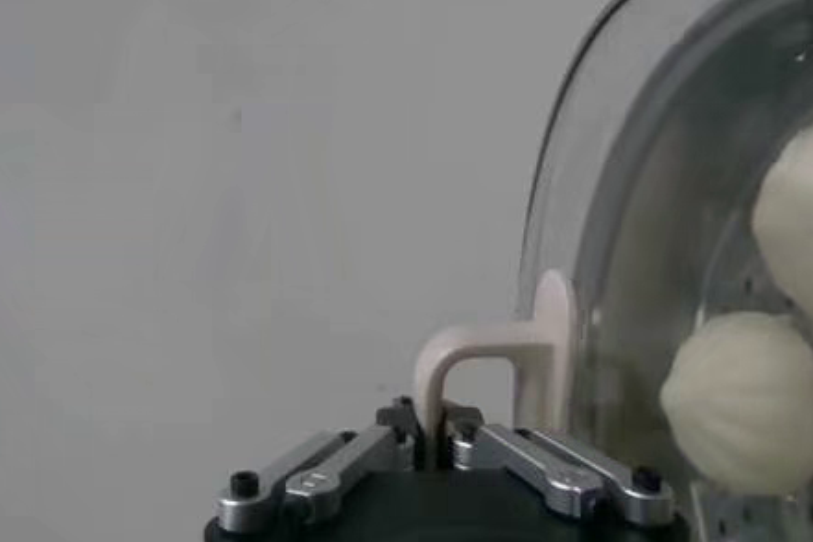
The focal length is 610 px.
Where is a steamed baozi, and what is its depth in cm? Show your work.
Pixel: (745, 402)
Edge pixels: (743, 312), (743, 493)
Apparent size = 493 - 312 = 181 px
Real size ≈ 7.5 cm
Distance from the camera = focal length * real size / apparent size = 610 * 7.5 / 181 = 25.3 cm
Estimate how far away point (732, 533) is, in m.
0.29
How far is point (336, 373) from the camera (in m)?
0.54
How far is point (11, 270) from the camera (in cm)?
53.4
